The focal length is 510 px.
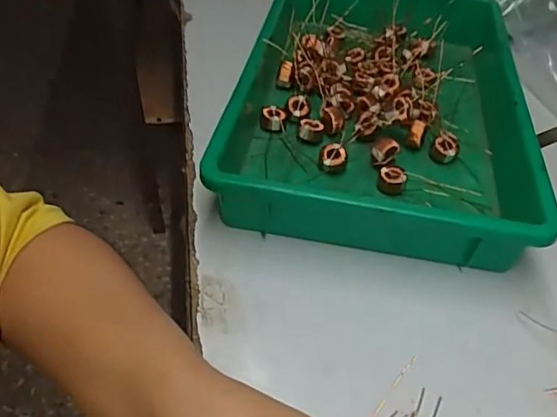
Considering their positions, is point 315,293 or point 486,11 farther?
point 486,11

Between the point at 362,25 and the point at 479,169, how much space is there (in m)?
0.238

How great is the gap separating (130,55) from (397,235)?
1150mm

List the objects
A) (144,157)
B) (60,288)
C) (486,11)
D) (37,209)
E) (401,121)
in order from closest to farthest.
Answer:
(60,288)
(37,209)
(401,121)
(486,11)
(144,157)

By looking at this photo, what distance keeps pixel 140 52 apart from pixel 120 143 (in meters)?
0.494

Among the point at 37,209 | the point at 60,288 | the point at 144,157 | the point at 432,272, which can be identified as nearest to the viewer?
the point at 60,288

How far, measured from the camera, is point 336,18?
57.2 centimetres

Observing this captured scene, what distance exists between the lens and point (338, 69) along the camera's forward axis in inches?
19.10

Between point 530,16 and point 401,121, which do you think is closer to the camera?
point 401,121

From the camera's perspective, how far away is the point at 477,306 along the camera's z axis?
13.83 inches

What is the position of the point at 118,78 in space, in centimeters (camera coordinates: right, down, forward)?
(-45.6, -37.2, 148.0)

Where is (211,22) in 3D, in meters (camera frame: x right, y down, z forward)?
(-0.141, -0.395, 1.084)

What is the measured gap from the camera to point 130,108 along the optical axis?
1.568 metres

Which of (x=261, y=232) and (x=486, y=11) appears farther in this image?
(x=486, y=11)

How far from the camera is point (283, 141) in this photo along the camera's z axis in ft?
1.478

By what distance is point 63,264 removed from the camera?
0.318m

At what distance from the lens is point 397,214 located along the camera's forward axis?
0.330 meters

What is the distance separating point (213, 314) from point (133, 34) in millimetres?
1050

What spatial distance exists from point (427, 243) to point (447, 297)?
4.1 cm

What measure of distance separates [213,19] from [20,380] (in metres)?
0.818

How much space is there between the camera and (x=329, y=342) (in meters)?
0.332

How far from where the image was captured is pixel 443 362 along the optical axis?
328 mm

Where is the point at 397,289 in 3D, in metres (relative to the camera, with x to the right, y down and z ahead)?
(0.084, 0.057, 0.355)
